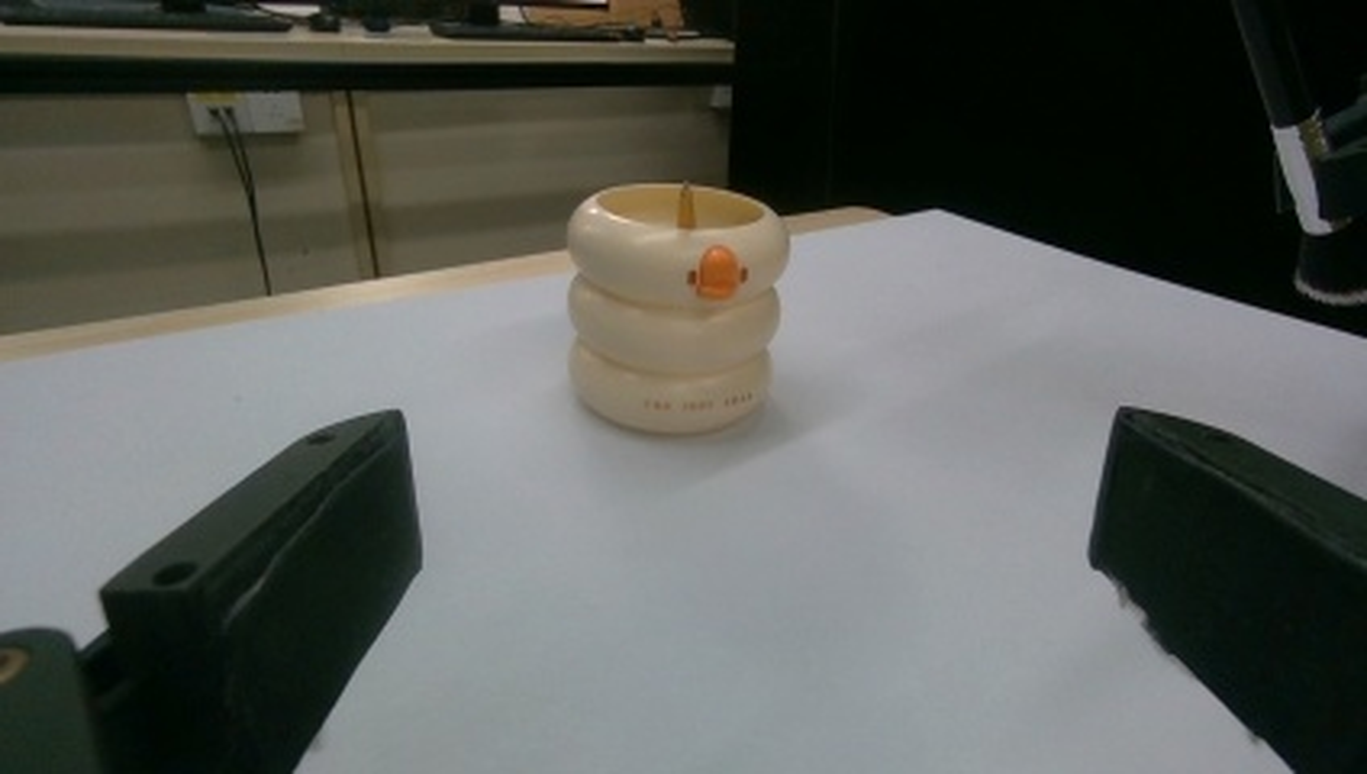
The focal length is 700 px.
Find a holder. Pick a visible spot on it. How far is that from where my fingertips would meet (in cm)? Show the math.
Where the fingertips would meet: at (744, 433), depth ≈ 11.4 cm
Holder: at (678, 307), depth ≈ 29.7 cm
Ahead = object depth - fingertip depth = 29.7 - 11.4 = 18.3 cm
Right of the fingertips ≈ -1.2 cm
Down from the fingertips ≈ -4.1 cm
Distance = √(ahead² + right² + down²) = √(18.3² + (-1.2)² + (-4.1)²) = 18.8 cm
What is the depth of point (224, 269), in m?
1.296
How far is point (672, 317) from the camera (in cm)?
30.0
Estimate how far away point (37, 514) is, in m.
0.260
